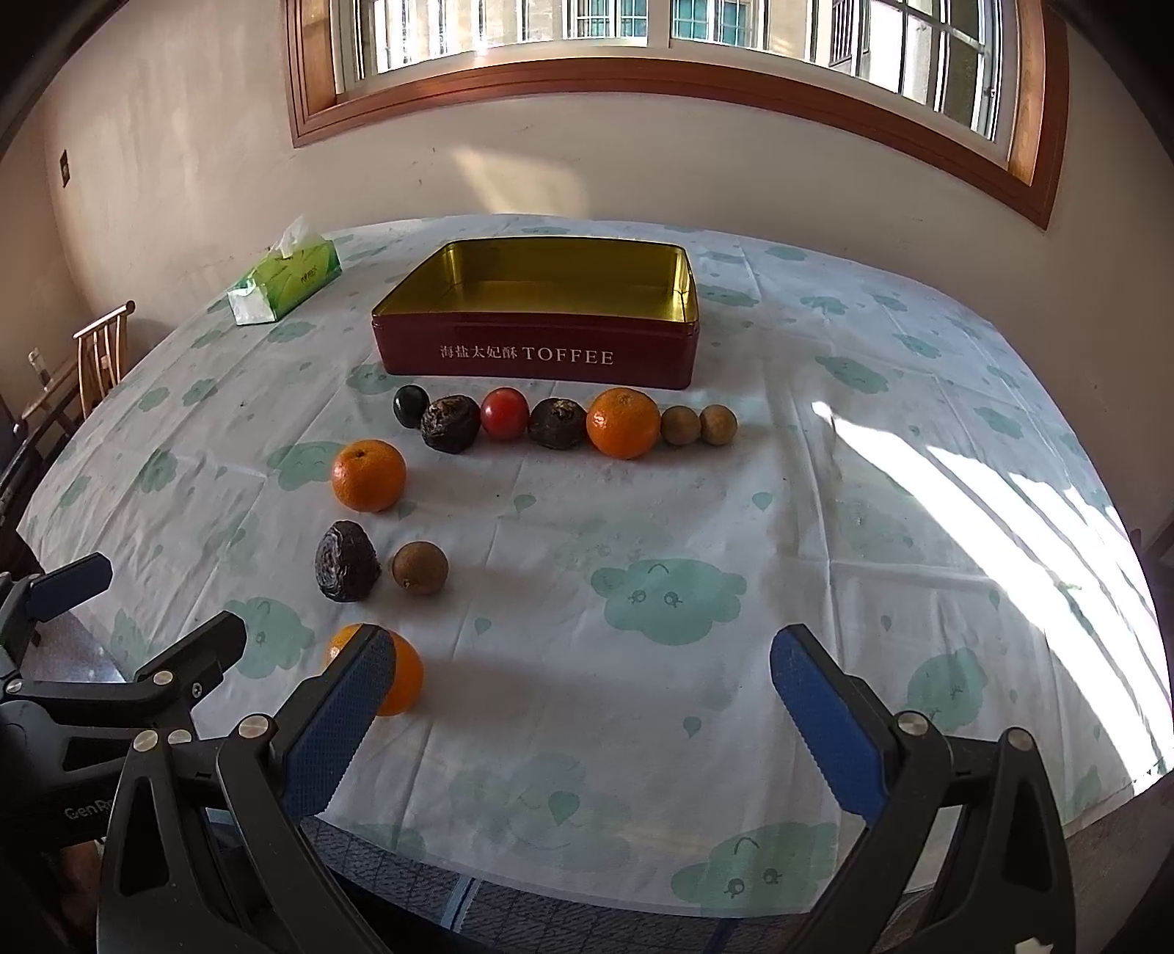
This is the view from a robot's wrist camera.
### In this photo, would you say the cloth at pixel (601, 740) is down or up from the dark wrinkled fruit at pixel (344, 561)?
Down.

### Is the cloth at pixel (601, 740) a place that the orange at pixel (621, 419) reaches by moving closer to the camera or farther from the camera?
Closer.

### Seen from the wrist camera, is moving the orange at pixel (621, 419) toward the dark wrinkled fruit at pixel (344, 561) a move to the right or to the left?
Left.

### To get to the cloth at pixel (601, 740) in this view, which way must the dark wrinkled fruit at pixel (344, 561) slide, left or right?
Right.

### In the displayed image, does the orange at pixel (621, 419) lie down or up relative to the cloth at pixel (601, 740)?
Up.

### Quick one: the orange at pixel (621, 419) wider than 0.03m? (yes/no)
Yes.

